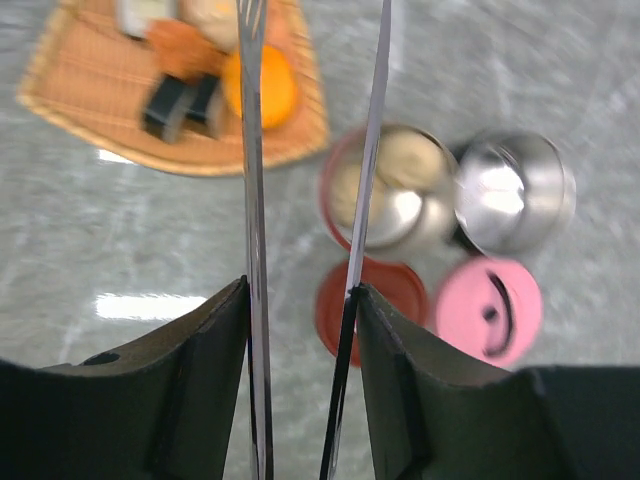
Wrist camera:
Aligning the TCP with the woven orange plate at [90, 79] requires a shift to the left.
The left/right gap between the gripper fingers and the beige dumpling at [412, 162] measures 7.6 cm right.
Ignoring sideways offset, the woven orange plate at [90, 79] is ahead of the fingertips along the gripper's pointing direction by 21.0 cm.
